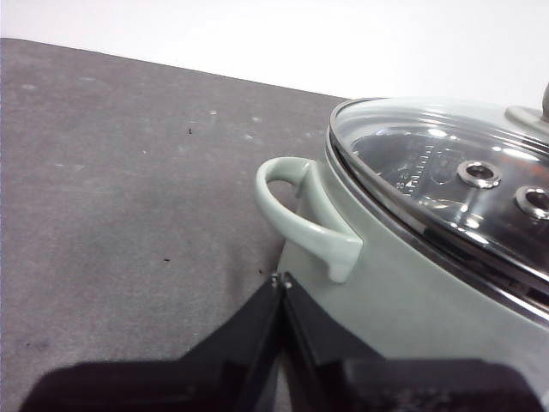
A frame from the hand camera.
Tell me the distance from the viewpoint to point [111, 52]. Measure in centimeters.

67.6 cm

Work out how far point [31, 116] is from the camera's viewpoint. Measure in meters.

0.437 m

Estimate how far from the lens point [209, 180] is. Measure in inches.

16.1 in

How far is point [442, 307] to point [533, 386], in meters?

0.043 m

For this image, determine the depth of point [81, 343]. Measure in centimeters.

22.9 cm

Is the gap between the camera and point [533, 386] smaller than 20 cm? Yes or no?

Yes

